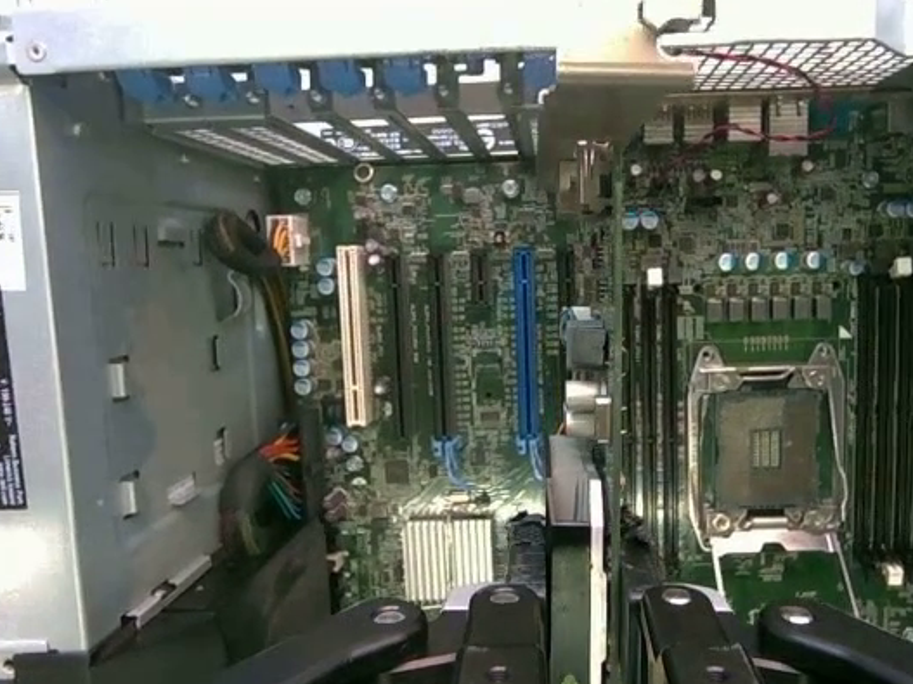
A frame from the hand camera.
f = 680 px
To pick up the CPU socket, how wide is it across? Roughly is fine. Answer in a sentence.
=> A grasp on the CPU socket requires a jaw opening of about 0.07 meters.
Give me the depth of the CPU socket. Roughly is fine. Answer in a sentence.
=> From the look of it, the CPU socket is 0.33 meters from the camera.
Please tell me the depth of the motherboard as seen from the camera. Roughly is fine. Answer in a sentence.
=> Looking through the camera, the motherboard is about 0.33 meters away.
